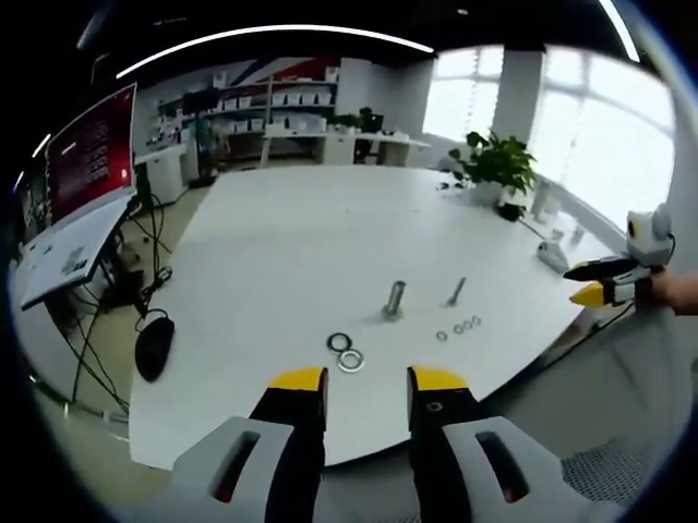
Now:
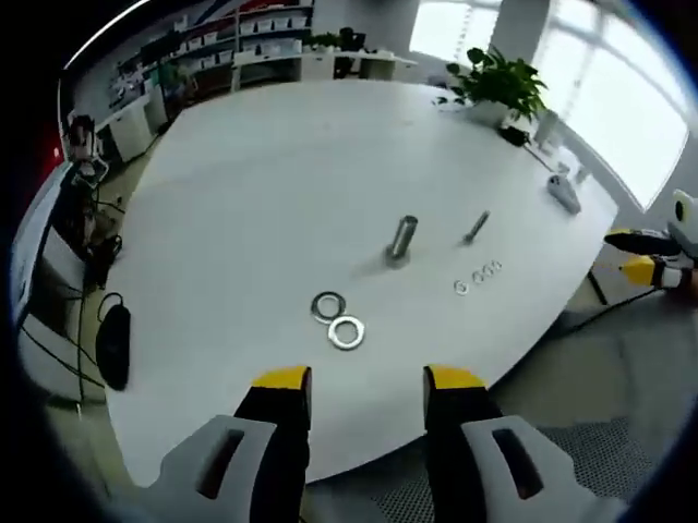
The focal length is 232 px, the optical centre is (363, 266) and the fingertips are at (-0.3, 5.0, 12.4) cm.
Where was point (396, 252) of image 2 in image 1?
[391, 309]
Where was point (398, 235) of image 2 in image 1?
[392, 296]
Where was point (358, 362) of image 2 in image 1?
[359, 382]
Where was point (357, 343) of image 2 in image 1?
[359, 369]
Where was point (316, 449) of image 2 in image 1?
[328, 448]
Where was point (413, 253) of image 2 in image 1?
[405, 311]
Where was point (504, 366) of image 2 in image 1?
[479, 396]
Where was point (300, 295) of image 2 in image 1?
[319, 334]
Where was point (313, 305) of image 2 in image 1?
[328, 341]
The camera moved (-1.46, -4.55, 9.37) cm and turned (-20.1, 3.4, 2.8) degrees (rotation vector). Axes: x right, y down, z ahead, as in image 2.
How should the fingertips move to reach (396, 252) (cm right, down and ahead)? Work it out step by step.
Match in image 1: (391, 309)
Lens distortion: small
Corrected for the turn = (391, 309) rotated by (20.1, -3.4, -2.8) degrees = (377, 226)
Disparity in y = 226 - 252 = -26 px
Pixels from centre = 226 - 266 = -40 px
Depth = (focal length * move down - pixels from centre * move ahead) / disparity = (232 * (-4.55) - (-40) * 9.37) / (-26) = (-1055.6 - (-374.8)) / (-26) = -680.8 / (-26) = 26.2 cm
Right of the camera = (x - centre x) * depth / focal length = (396 - 363) * 26.2 / 232 = 3.7 cm
Down from the camera = (y - centre y) * depth / focal length = (252 - 266) * 26.2 / 232 = -1.6 cm
Offset = (right, down, depth) - fingertips = (3.7, -1.6, 26.2) - (-0.3, 5.0, 12.4) = (4.0, -6.6, 13.8) cm
Between the fingers? no
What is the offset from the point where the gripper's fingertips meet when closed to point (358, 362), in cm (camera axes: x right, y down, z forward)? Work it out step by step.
Match in image 1: (359, 382)
Lens distortion: too large to triangulate
Estimated depth: about 20.8 cm
Right of the camera: about -0.5 cm
Down from the camera: about 9.2 cm
Offset = (right, down, depth) - fingertips = (-0.5, 9.2, 20.8) - (-0.3, 5.0, 12.4) = (-0.2, 4.2, 8.4) cm
Between the fingers? no
